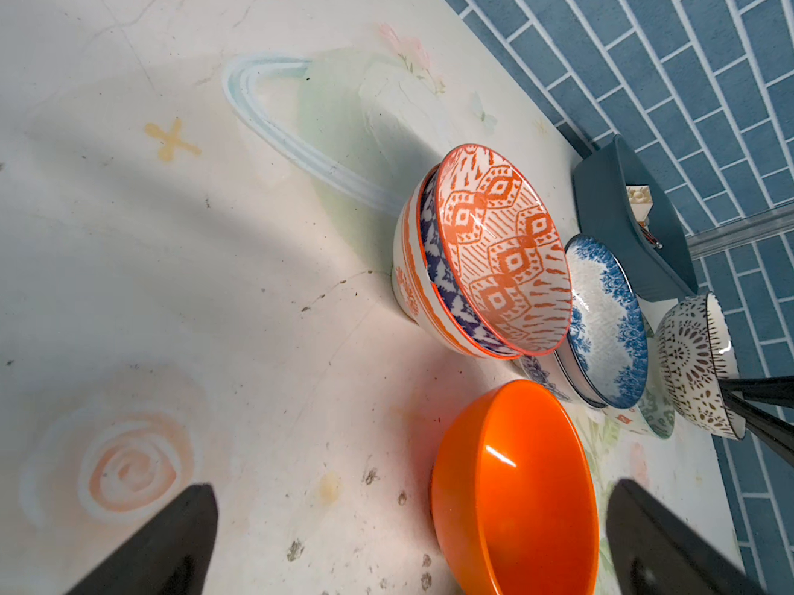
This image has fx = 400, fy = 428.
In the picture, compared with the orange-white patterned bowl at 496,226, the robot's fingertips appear lower.
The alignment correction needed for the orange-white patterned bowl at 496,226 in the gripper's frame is 6.0 cm right and 2.0 cm down.
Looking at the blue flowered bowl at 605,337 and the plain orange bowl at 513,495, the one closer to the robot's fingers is the plain orange bowl.
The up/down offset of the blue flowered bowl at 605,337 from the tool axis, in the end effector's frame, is 11.0 cm down.
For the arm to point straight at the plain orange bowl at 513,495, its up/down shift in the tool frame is 15.3 cm down.
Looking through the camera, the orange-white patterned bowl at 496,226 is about 27.9 cm away.
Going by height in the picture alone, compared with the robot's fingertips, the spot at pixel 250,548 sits lower.
